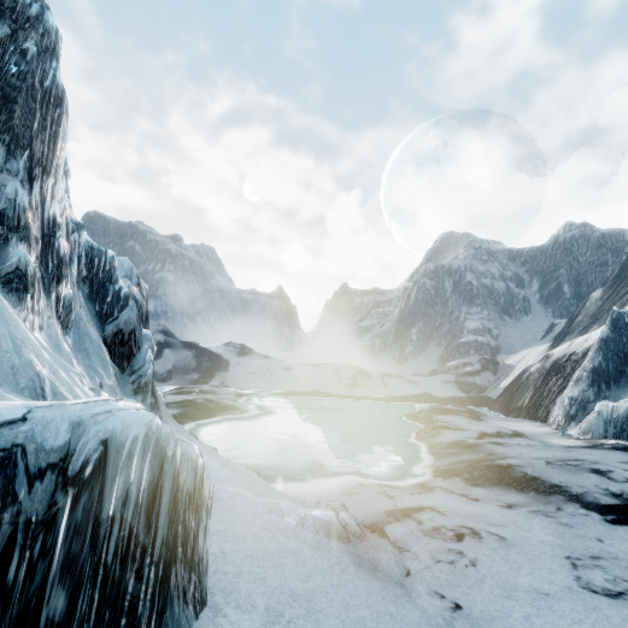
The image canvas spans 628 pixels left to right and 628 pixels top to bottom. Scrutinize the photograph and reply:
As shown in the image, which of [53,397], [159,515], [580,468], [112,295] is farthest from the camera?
[580,468]

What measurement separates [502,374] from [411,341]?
23.0m

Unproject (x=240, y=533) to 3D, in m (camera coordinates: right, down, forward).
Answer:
(-0.92, 2.79, 4.82)

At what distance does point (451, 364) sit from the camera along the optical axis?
165ft

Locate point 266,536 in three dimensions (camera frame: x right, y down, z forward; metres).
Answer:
(-0.61, 2.97, 5.03)

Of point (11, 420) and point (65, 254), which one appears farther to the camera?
point (65, 254)

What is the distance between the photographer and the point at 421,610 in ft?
14.5

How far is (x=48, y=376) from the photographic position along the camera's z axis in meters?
4.99

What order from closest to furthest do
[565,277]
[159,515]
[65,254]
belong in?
[159,515]
[65,254]
[565,277]

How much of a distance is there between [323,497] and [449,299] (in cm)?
6302

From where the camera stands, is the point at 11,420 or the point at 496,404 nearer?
the point at 11,420

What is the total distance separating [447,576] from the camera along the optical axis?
208 inches

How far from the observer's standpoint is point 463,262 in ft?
248

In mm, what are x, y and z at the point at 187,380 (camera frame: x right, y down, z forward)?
(-11122, 5963, 34467)

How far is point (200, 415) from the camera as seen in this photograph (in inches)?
751

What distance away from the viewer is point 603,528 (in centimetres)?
750

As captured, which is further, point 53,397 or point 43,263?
point 43,263

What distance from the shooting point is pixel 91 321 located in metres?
8.35

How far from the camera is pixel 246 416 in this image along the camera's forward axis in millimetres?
20810

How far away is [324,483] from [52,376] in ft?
25.2

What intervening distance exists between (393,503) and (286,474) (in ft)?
13.6

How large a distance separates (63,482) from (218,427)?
57.8 ft

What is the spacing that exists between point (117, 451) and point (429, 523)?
699 cm
